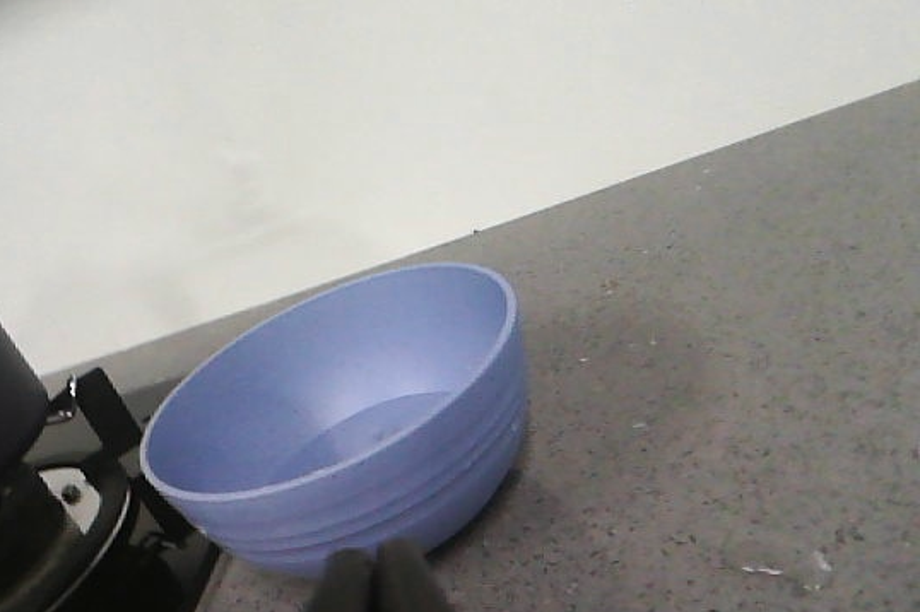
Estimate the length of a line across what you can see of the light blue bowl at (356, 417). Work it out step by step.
True size ≈ 13.5 cm
Opposite edges: (142, 469), (524, 383)
Size in the image = √((524 - 142)² + (469 - 383)²) = 392 px
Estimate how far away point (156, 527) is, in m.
0.406
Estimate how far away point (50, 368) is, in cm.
69.1
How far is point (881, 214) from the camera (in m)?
0.389
